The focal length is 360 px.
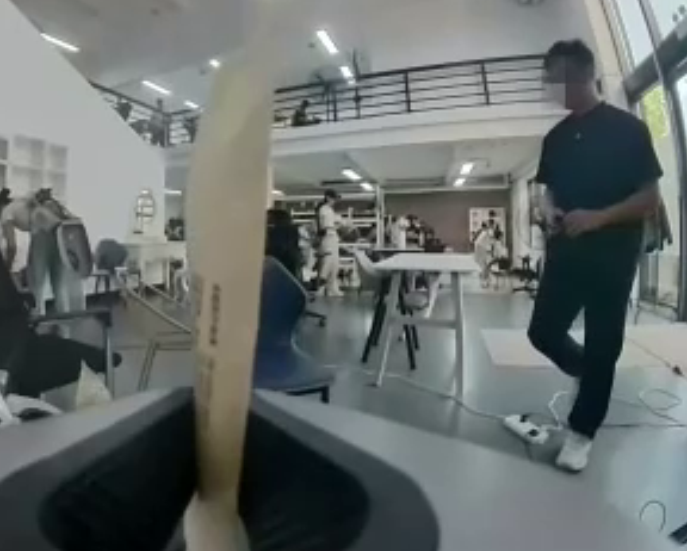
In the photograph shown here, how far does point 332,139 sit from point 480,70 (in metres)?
2.63

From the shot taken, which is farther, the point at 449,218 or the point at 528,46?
the point at 449,218

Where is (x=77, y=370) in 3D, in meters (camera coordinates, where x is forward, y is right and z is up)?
(1.048, -0.913, -0.388)

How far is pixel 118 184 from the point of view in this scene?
3.90m

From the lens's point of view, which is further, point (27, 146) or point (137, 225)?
point (137, 225)

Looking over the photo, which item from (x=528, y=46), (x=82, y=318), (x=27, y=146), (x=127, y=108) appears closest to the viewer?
(x=82, y=318)

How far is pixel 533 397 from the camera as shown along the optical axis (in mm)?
2148

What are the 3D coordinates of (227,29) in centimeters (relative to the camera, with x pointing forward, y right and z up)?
(574.3, -200.3, 481.4)

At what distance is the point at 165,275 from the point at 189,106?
13.379 ft

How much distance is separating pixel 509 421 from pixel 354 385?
90.5cm

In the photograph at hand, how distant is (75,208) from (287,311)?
10.904 feet

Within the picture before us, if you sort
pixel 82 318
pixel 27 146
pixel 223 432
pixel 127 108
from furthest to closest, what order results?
1. pixel 127 108
2. pixel 27 146
3. pixel 82 318
4. pixel 223 432

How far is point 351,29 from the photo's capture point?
5691mm

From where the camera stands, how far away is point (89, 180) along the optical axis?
3398 millimetres

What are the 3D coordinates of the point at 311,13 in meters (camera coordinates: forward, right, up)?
(5.663, -0.309, 4.823)

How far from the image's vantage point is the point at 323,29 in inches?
230.15

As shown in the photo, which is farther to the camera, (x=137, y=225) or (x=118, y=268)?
(x=137, y=225)

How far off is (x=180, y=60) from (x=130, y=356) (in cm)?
644.9

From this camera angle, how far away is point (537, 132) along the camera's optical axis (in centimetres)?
509.4

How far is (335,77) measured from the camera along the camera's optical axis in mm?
6324

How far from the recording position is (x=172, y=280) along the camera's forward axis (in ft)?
15.57

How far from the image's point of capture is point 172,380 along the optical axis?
6.830ft

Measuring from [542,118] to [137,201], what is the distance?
603.2cm
